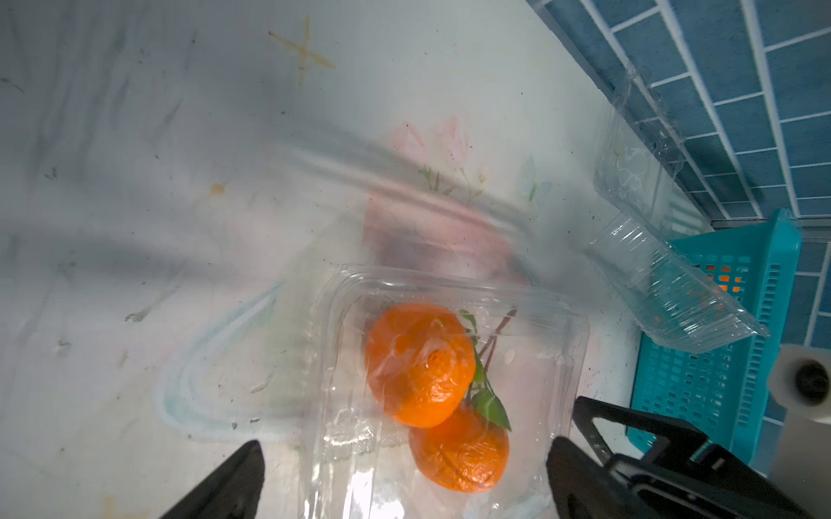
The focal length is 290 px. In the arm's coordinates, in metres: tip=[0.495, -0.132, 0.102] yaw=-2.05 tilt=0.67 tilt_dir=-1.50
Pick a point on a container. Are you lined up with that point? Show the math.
Container: at (341, 280)
Spot straight below the gripper: (322, 354)
Error right in the image ≈ 0.013 m
Error up in the image ≈ 0.038 m
Image right, in the arm's axes = (cos(yaw), sin(yaw)) = (cos(-2.05), sin(-2.05)) = (-0.461, -0.887)
Image up, in the arm's axes = (-sin(yaw), cos(yaw)) = (0.887, -0.461)
Move = error right × image right + error up × image up = 0.013 × (-0.461, -0.887) + 0.038 × (0.887, -0.461) = (0.028, -0.029) m
Target = tip + move = (0.495, -0.132) + (0.028, -0.029) = (0.523, -0.161) m
Length of the move = √(0.028² + (-0.029)²) = 0.040 m
Lined up (within 0.02 m)? 0.040 ≥ 0.02, so no
